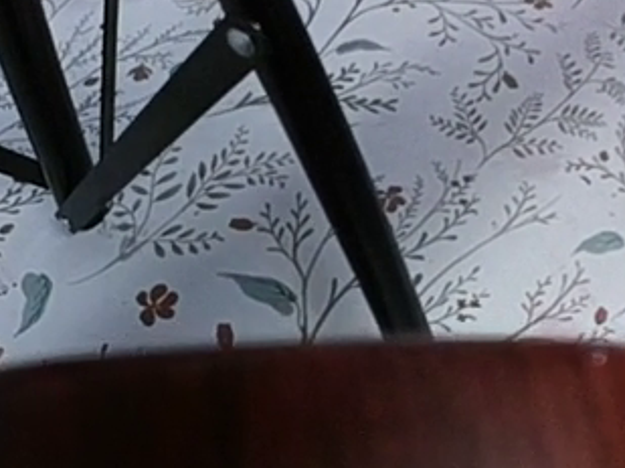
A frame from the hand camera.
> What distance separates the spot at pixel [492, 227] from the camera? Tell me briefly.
The distance between the lens and the spot at pixel [492, 227] is 28.2 cm.
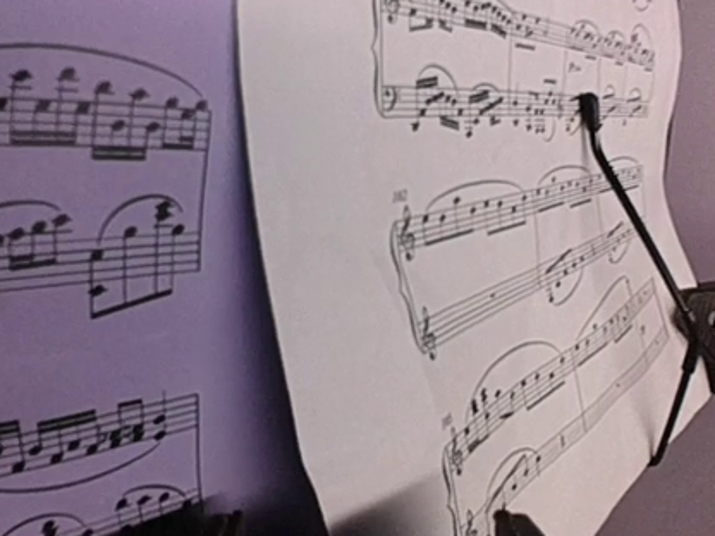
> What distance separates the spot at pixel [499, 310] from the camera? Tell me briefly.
The distance between the lens and the spot at pixel [499, 310] is 14.2 cm.
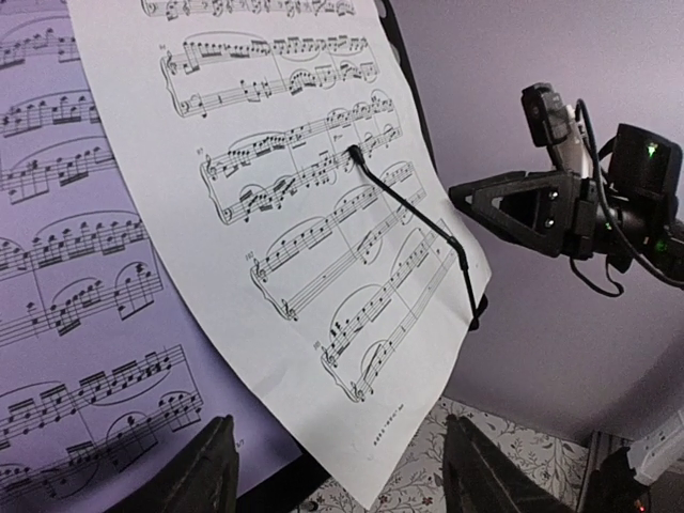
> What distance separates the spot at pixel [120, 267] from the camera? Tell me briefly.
The distance between the lens and the spot at pixel [120, 267] is 10.6 cm.
